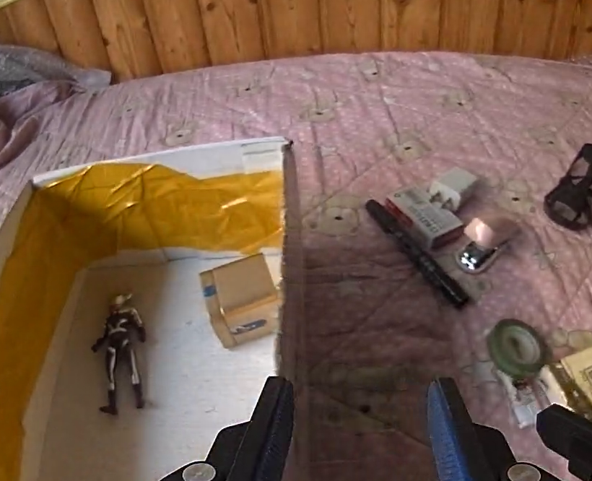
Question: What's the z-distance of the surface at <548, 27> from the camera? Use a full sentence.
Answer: Relative to the camera, the surface at <548, 27> sits at a depth of 563 mm.

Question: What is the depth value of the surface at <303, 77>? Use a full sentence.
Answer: The camera's distance to the surface at <303, 77> comes out to 603 mm.

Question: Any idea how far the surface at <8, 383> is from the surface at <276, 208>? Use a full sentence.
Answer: A straight line from the surface at <8, 383> to the surface at <276, 208> would be 257 mm long.

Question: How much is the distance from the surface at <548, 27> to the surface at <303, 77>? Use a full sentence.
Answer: A straight line from the surface at <548, 27> to the surface at <303, 77> would be 395 mm long.

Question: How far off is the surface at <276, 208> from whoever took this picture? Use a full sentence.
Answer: The surface at <276, 208> has a depth from the camera of 343 mm.

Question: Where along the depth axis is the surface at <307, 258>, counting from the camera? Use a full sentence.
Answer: From the lens, the surface at <307, 258> is about 381 mm away.

